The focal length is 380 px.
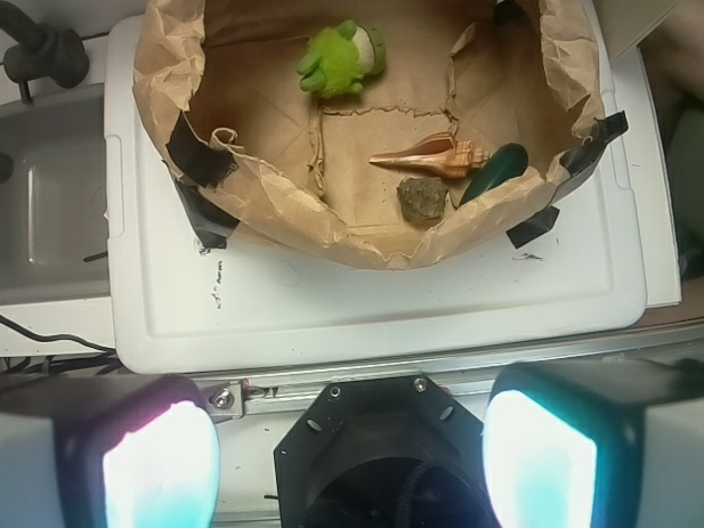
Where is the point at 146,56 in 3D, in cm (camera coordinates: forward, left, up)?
(18.1, 10.5, 10.7)

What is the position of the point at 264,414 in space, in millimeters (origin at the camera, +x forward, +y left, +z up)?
(273, 65, -111)

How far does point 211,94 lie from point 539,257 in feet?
0.92

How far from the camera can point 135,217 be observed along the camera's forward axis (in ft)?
0.92

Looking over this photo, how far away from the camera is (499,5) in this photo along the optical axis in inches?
10.82

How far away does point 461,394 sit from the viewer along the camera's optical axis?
0.28 meters

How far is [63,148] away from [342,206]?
0.771ft

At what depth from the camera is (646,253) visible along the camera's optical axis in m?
0.29

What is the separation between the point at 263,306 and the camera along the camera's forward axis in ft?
0.91

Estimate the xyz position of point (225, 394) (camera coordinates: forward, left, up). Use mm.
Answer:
(266, 91, -94)

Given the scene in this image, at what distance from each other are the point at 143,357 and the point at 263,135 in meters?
0.19

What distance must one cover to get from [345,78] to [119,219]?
0.20 meters

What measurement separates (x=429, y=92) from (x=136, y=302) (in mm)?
276

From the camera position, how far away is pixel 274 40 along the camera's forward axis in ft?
0.94

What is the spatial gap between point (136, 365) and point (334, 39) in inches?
11.03

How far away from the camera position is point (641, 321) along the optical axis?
0.29m

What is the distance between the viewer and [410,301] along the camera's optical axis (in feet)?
0.92

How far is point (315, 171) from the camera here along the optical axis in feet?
0.92
